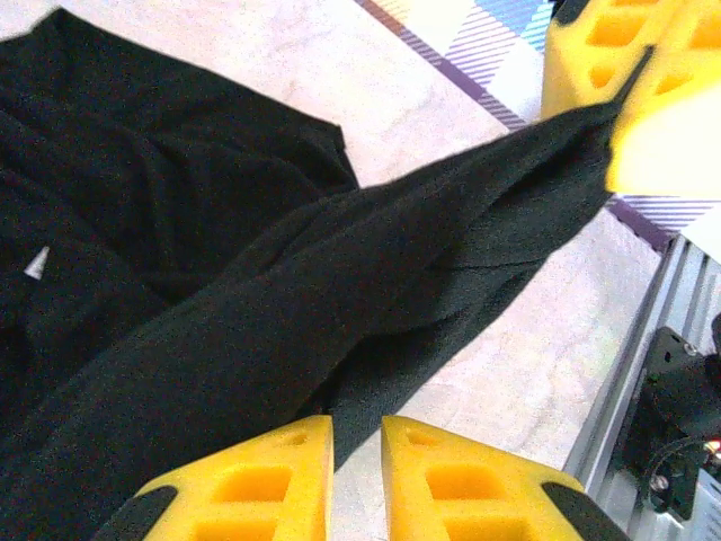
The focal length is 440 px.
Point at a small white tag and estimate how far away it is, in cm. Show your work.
Pixel: (37, 263)
Endpoints: (30, 276), (48, 254)
Apparent size = sqrt((48 - 30)^2 + (276 - 254)^2) = 28 px
Real size ≈ 1.6 cm
Depth = focal length * real size / apparent size = 440 * 1.6 / 28 = 25.1 cm
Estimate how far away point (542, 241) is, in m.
0.091
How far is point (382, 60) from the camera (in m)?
0.607
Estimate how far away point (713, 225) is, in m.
0.591
